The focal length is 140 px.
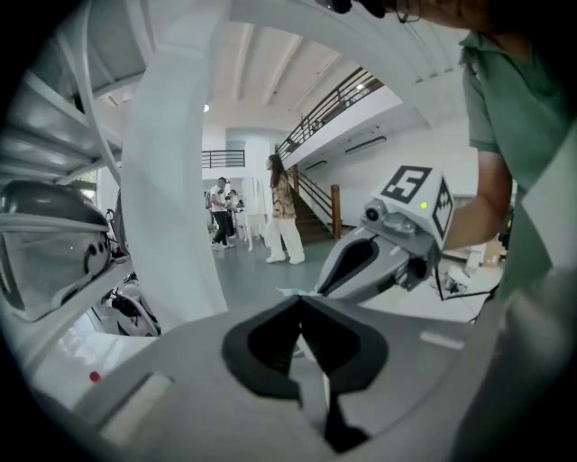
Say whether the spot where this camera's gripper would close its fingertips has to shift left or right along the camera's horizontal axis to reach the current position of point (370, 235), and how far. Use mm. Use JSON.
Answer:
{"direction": "right", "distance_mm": 90}

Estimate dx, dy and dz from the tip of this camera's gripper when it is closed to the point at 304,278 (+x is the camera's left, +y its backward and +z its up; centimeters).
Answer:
(-12.5, -156.6, -55.8)

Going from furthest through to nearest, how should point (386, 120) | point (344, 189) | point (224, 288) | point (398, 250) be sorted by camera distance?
point (344, 189) > point (386, 120) > point (224, 288) > point (398, 250)

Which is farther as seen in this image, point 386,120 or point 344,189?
point 344,189

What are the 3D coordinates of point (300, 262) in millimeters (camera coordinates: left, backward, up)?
(-111, -2154, -510)

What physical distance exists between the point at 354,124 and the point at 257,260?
10.537 ft

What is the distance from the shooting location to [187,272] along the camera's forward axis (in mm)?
331

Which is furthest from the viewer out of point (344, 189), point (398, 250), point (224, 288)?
point (344, 189)

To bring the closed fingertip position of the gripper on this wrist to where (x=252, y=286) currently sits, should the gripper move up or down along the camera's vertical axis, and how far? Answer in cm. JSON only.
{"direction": "down", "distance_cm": 62.3}

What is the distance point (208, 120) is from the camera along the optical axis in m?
4.21

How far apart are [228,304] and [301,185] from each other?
414.8cm

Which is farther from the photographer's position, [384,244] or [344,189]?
[344,189]

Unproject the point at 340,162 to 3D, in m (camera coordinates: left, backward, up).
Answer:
(-1.524, -4.067, 2.223)

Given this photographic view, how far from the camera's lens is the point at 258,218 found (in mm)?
2782

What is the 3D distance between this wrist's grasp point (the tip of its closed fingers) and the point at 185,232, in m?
0.38

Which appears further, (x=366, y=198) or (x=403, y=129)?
(x=366, y=198)

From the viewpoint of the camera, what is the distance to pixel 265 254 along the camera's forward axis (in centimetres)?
252.3

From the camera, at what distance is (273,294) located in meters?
1.37

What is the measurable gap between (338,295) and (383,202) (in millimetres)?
127

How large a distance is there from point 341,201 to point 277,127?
184.83 inches

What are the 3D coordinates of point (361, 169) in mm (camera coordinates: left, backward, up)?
(-1957, -3480, 1767)

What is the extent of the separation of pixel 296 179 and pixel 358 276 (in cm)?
497.0

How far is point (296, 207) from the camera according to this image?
3847mm

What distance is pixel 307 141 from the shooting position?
11.744ft

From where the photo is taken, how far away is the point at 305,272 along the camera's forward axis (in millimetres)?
1836

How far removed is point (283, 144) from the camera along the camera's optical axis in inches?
218.03

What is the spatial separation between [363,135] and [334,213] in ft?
7.24
